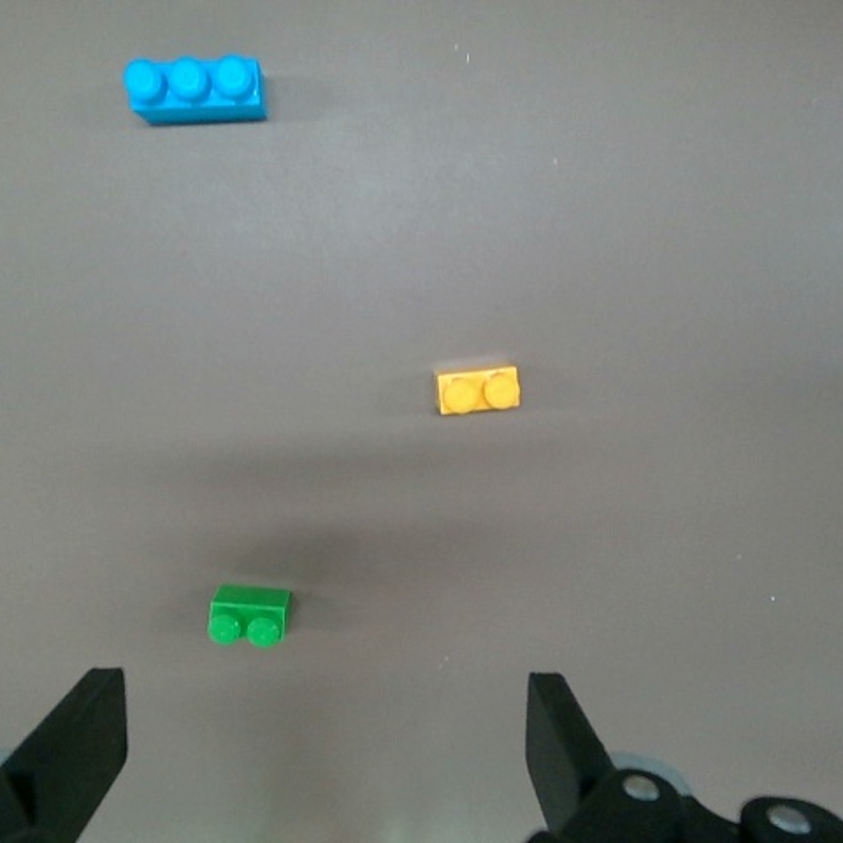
### Suppose a robot drags the green brick located at 244,610 a little to the right. Relative to the image, is that away from the centre or toward the centre?
toward the centre

### If the photo is trimmed a little at a time from the top, which of the yellow block located at 475,390 or the green brick located at 244,610 gets cut off first?
the yellow block

### After a quarter turn to the right, which edge would the green brick located at 244,610 be closer to, the bottom or top?
top

